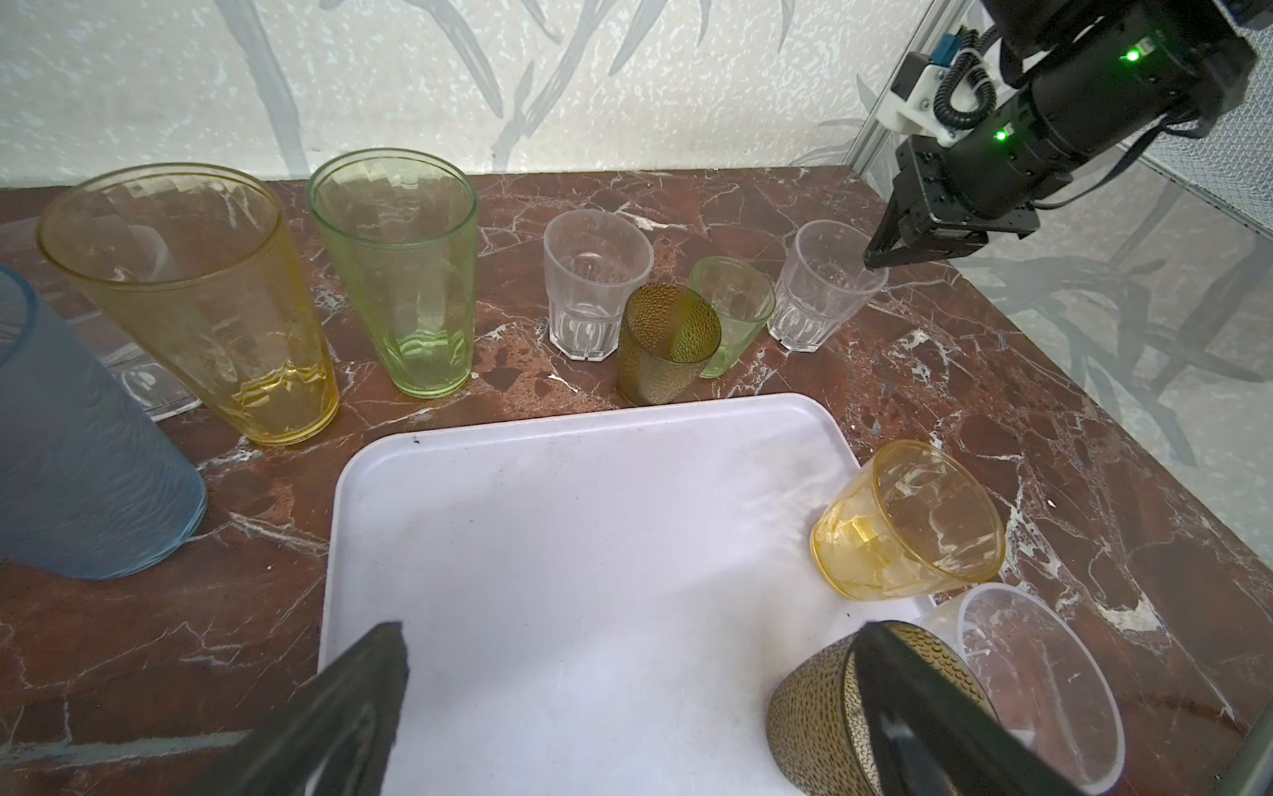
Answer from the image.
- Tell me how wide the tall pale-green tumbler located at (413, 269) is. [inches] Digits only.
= 3.0
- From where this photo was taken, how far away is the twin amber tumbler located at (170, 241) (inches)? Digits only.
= 9.0
